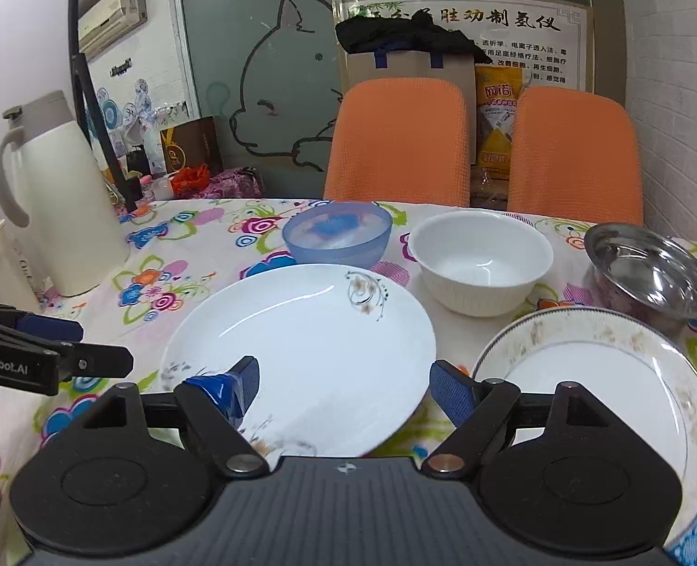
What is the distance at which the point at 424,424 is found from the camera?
17.8 centimetres

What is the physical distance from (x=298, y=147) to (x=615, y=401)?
1.472 m

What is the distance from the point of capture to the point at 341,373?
8.53 inches

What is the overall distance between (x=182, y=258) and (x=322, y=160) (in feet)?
3.807

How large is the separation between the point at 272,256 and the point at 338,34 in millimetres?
978

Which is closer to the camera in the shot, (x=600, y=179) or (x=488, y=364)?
(x=488, y=364)

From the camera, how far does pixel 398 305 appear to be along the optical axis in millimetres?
230

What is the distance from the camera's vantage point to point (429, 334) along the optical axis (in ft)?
0.641

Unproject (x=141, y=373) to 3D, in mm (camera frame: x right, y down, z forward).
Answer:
(-161, 71, 227)

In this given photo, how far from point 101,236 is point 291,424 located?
0.336 m

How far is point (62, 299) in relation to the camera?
0.328 meters

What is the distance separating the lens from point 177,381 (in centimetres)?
19.4

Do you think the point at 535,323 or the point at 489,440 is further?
the point at 535,323

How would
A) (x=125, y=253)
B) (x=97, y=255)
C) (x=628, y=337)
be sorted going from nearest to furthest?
(x=628, y=337)
(x=97, y=255)
(x=125, y=253)

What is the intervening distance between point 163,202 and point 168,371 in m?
0.471

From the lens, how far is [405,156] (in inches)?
29.75

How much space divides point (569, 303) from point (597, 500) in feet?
0.808

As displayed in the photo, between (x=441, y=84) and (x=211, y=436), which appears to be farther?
(x=441, y=84)

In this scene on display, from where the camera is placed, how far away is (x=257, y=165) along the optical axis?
1.529m

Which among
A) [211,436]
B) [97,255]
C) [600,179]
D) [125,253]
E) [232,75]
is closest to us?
[211,436]

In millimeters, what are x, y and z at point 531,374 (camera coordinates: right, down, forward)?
(112, 56, 184)

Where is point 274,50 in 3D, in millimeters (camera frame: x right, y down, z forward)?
(-305, -963, 1170)

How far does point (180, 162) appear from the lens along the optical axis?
4.584 feet
